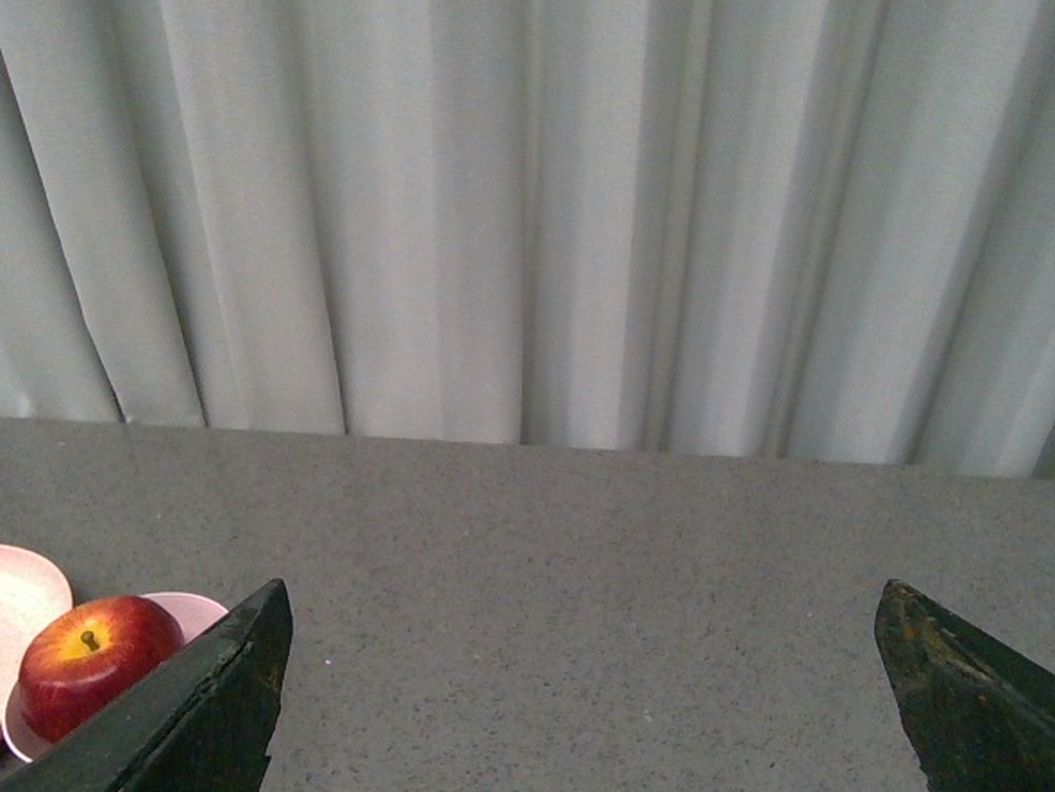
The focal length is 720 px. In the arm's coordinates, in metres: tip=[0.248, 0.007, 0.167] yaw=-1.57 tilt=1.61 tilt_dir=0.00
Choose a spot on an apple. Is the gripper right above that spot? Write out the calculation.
Apple: at (92, 658)
Spot straight below the gripper: below the picture
Offset right in the picture ≈ -0.222 m
Offset up in the picture ≈ 0.181 m
Picture right, in the arm's axes = (cos(yaw), sin(yaw)) = (cos(-1.57), sin(-1.57)) = (0.001, -1.000)
Picture up, in the arm's axes = (-sin(yaw), cos(yaw)) = (1.000, 0.001)
Move = offset right × picture right + offset up × picture up = -0.222 × (0.001, -1.000) + 0.181 × (1.000, 0.001) = (0.181, 0.222) m
New position = tip + move = (0.248, 0.007) + (0.181, 0.222) = (0.429, 0.229) m
Length of the move = √(0.181² + 0.222²) = 0.286 m
Lined up (within 0.02 m)? 0.286 ≥ 0.02, so no
